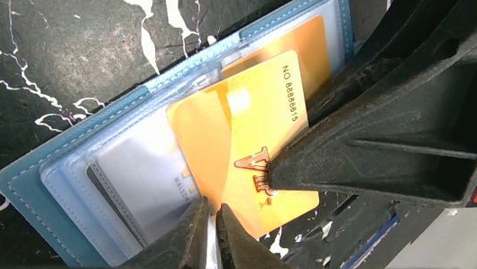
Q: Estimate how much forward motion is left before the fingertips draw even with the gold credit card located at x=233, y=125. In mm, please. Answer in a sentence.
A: The approach depth from the fingertips to the gold credit card located at x=233, y=125 is about 19 millimeters.
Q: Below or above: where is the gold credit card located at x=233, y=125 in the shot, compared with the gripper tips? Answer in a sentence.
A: The gold credit card located at x=233, y=125 appears above the gripper tips in the shot.
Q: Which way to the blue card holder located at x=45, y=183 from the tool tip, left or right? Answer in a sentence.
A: To reach the blue card holder located at x=45, y=183, the hand has to go left.
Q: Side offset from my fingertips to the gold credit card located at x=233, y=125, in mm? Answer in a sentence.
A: In the left-right direction, the gold credit card located at x=233, y=125 is displaced from the claw by 9 millimeters to the right.
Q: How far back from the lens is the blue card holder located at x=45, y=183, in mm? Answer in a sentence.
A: The photo places the blue card holder located at x=45, y=183 at a depth of 115 millimeters.
